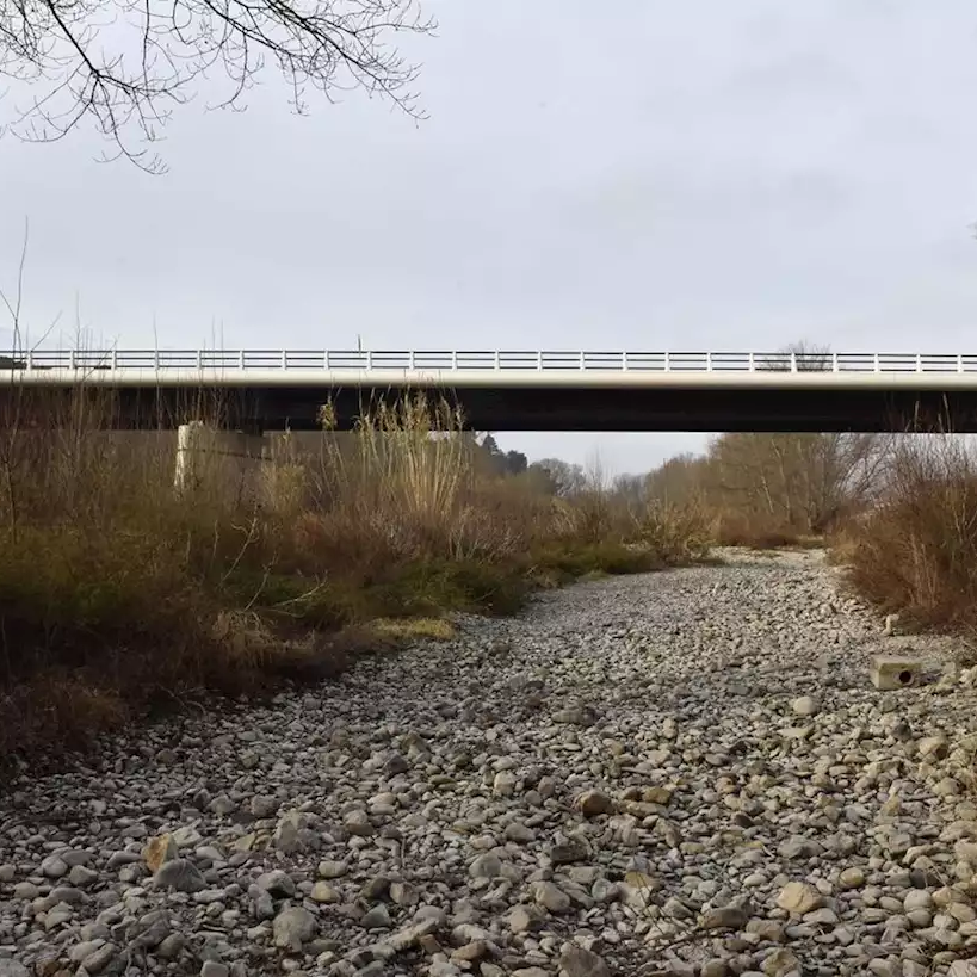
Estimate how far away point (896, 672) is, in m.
5.551
